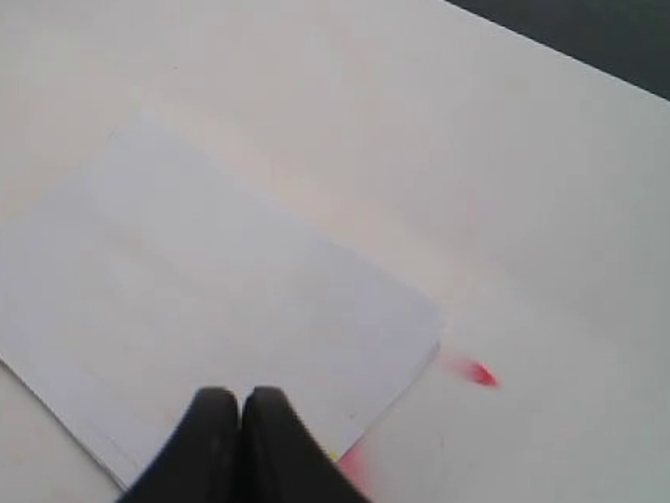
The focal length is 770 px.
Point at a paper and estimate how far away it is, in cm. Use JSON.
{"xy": [152, 283], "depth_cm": 56.7}
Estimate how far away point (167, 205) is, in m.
0.608
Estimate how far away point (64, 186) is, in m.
0.631
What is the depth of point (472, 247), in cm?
56.1
